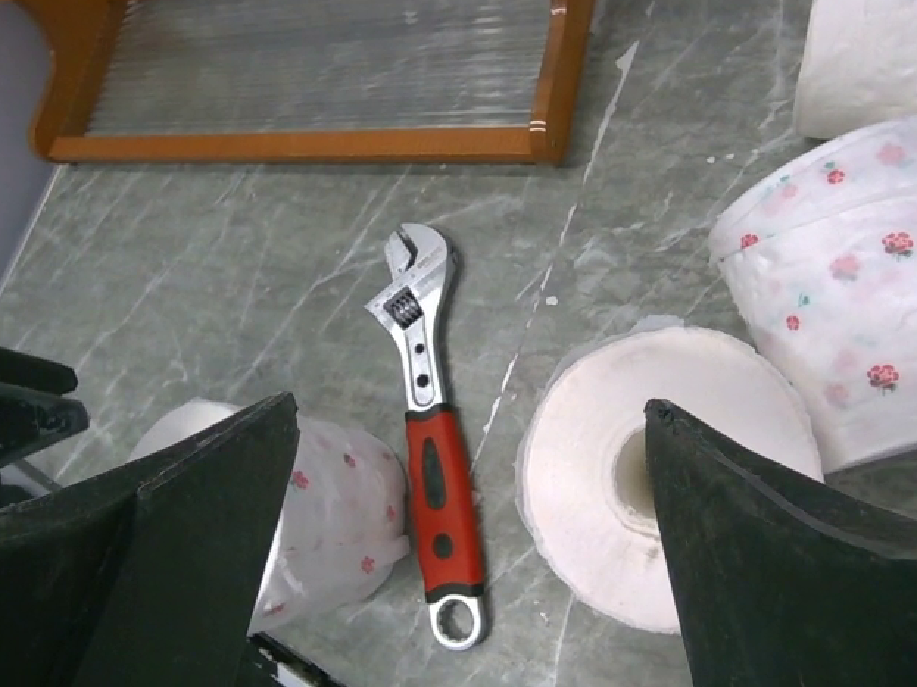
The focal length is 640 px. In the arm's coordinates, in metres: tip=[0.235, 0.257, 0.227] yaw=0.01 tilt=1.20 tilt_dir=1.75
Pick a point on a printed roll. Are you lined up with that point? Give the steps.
Printed roll: at (914, 290)
Where the gripper would land if lowered vertically: (593, 458)
Offset right in the image ≈ 0.117 m
Offset up in the image ≈ 0.053 m
Image right, in the arm's axes = (cos(yaw), sin(yaw)) = (cos(0.01), sin(0.01)) = (1.000, 0.010)
Image up, in the arm's axes = (-sin(yaw), cos(yaw)) = (-0.010, 1.000)
Move = offset right × image right + offset up × image up = 0.117 × (1.000, 0.010) + 0.053 × (-0.010, 1.000) = (0.116, 0.054) m
Target = tip + move = (0.235, 0.257) + (0.116, 0.054) = (0.351, 0.311) m
Length of the move = √(0.116² + 0.054²) = 0.128 m
Lined up (within 0.02 m)? 0.128 ≥ 0.02, so no
